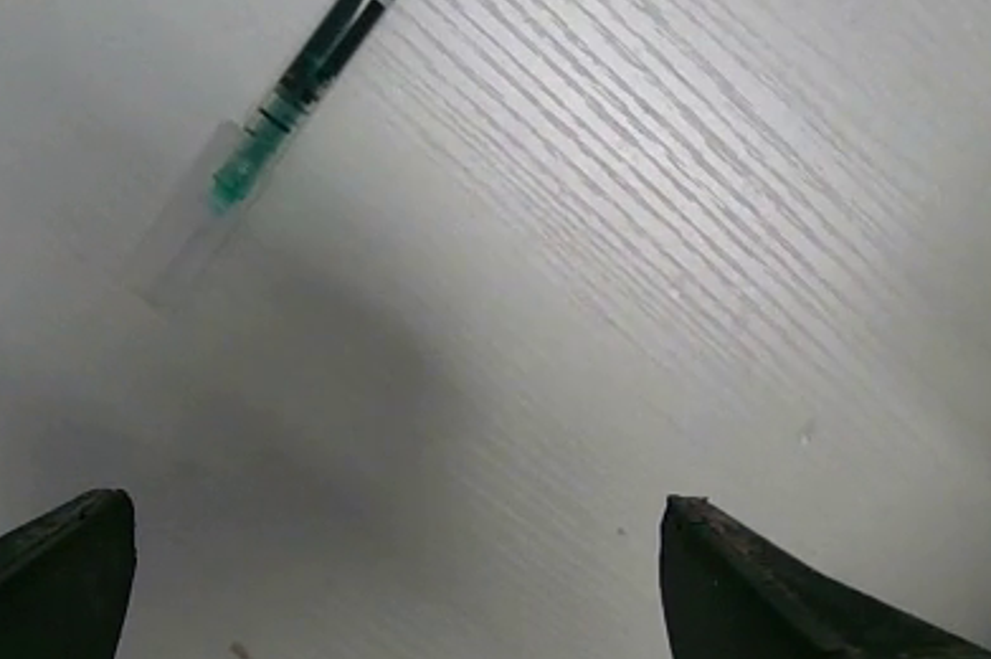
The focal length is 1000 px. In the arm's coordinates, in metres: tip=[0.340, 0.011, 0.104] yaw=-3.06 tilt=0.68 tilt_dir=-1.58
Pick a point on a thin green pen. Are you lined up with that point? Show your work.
Thin green pen: pixel (358, 1)
Spot straight below the gripper: (381, 393)
Error right in the picture ≈ -0.004 m
Error up in the picture ≈ 0.088 m
Picture right, in the arm's axes = (cos(yaw), sin(yaw)) = (cos(-3.06), sin(-3.06)) = (-0.997, -0.082)
Picture up, in the arm's axes = (-sin(yaw), cos(yaw)) = (0.082, -0.997)
Move = error right × picture right + error up × picture up = -0.004 × (-0.997, -0.082) + 0.088 × (0.082, -0.997) = (0.011, -0.087) m
Target = tip + move = (0.340, 0.011) + (0.011, -0.087) = (0.351, -0.076) m
Length of the move = √(0.011² + (-0.087)²) = 0.088 m
Lined up (within 0.02 m)? 0.088 ≥ 0.02, so no
